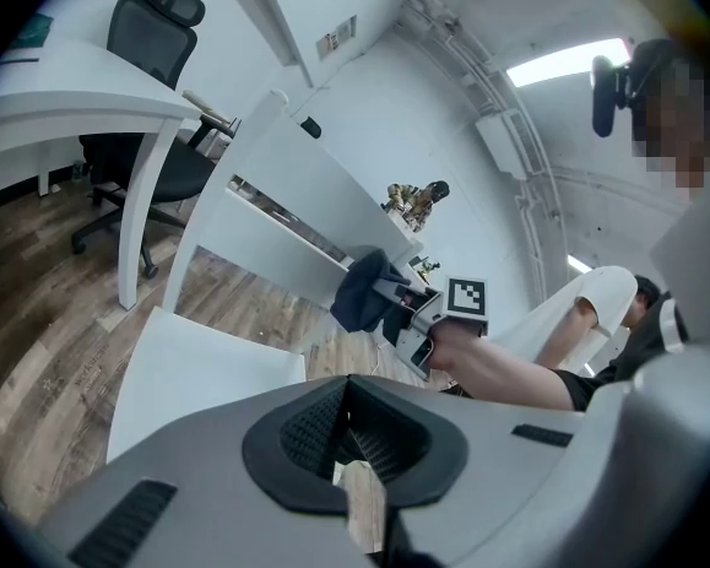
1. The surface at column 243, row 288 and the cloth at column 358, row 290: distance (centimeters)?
93.0 centimeters.
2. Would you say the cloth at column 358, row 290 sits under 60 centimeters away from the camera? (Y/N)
Y.
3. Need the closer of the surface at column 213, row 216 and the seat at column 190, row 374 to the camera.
The surface at column 213, row 216.
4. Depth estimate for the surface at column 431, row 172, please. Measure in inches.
94.3 inches.
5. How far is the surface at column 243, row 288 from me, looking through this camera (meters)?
0.985 meters.
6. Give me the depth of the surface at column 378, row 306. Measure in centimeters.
33.1 centimeters.
